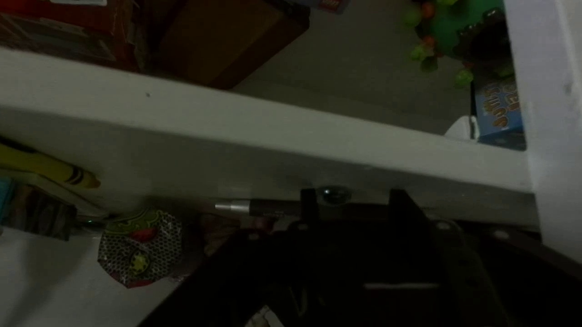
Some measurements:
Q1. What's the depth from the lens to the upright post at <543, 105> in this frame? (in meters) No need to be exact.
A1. 0.16

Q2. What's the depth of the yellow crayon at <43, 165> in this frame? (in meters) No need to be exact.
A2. 0.14

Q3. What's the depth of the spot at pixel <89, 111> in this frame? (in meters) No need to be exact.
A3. 0.11

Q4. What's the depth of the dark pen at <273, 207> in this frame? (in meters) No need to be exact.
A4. 0.20

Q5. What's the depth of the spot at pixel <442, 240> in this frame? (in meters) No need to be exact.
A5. 0.11

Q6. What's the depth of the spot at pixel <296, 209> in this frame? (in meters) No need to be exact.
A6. 0.20

